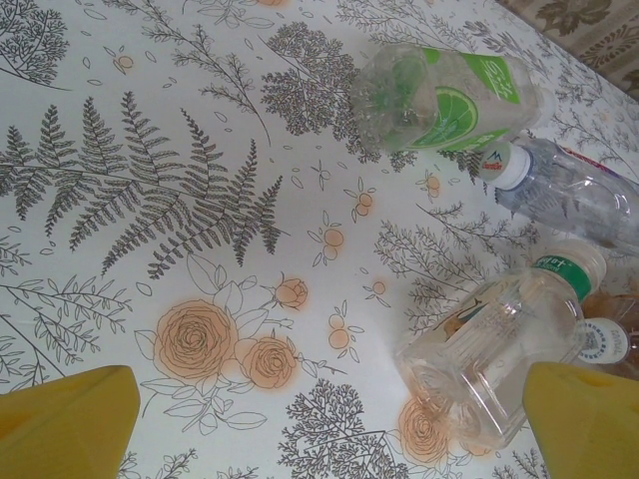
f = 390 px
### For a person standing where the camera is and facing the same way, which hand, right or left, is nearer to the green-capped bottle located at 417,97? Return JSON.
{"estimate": "right"}

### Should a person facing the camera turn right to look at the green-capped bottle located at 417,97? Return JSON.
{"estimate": "no"}

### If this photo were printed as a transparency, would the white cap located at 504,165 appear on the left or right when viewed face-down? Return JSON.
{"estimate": "left"}

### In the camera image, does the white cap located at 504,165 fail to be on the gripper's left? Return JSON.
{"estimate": "yes"}

